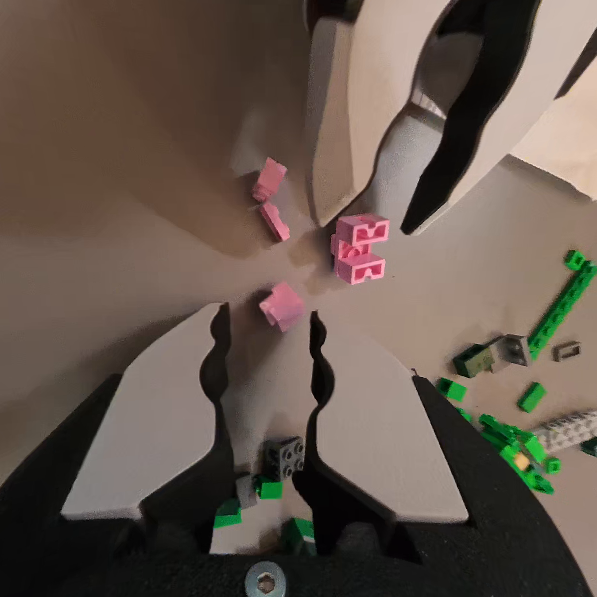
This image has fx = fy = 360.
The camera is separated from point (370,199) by 167 millimetres.
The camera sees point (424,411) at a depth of 84 millimetres.
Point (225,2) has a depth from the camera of 143 millimetres.
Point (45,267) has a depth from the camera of 124 millimetres.
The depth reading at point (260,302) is 145 millimetres.
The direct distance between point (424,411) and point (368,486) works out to 27 millimetres.
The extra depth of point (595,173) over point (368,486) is 136 millimetres.
